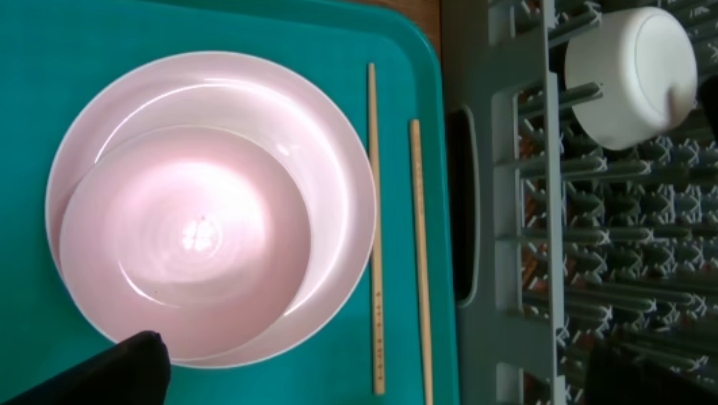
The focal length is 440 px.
1. How far does the camera sit from point (419, 228)?
33.4 cm
2. the depth at the pale bowl at pixel (188, 248)?
26.8 cm
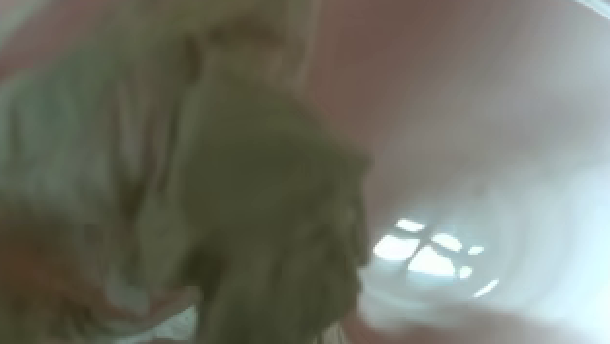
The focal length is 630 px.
3. How far does the camera sit from point (294, 70)?
9.6 cm
4. the depth at point (459, 278)?
11.1 cm
